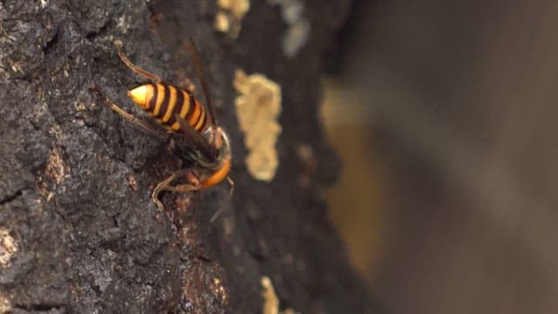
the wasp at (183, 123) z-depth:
216mm.
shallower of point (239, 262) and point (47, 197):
Point (47, 197).
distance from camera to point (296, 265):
284mm.
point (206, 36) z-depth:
260mm.
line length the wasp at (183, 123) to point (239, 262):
45mm.
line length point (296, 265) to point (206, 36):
59mm.
